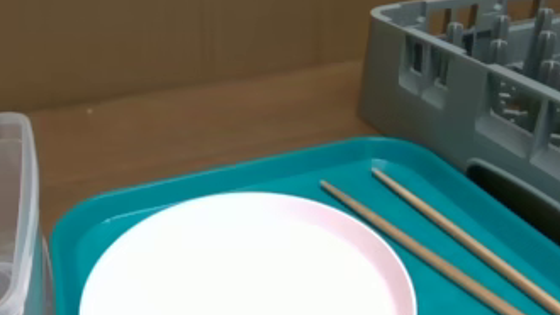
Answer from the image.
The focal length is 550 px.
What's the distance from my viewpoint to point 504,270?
around 35.0 cm
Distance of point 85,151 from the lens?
around 49.3 cm
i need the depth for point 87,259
around 36.0 cm
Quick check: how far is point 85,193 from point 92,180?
around 2.1 cm
